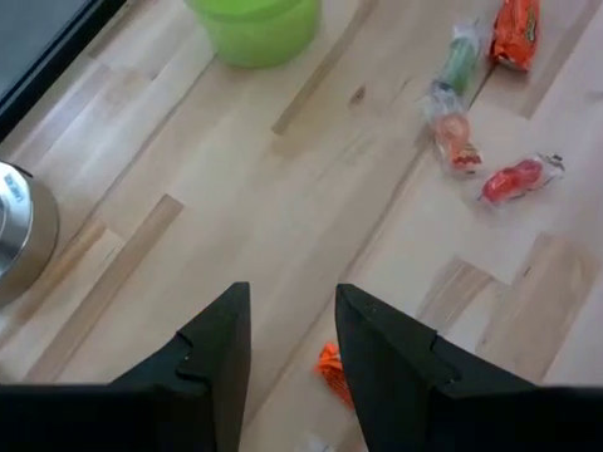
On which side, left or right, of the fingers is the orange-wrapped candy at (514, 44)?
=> Right.
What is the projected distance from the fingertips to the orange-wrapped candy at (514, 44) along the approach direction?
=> 25.5 centimetres.
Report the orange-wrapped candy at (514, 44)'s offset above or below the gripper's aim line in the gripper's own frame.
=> Up by 8.5 centimetres.
